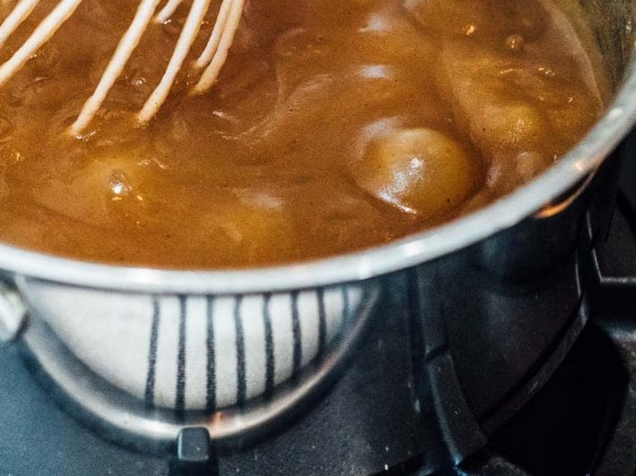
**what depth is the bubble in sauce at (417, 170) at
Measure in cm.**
The bubble in sauce at (417, 170) has a depth from the camera of 45.3 cm.

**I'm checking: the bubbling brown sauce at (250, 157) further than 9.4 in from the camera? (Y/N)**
Y

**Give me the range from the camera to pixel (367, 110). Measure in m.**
From the lens, pixel (367, 110) is about 0.478 m away.

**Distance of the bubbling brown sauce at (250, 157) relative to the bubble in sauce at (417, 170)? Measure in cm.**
Straight-line distance, the bubble in sauce at (417, 170) to the bubbling brown sauce at (250, 157): 3.8 cm.

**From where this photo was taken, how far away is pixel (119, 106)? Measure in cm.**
The estimated depth of pixel (119, 106) from the camera is 47.5 cm.

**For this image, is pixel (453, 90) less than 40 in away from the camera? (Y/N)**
Y

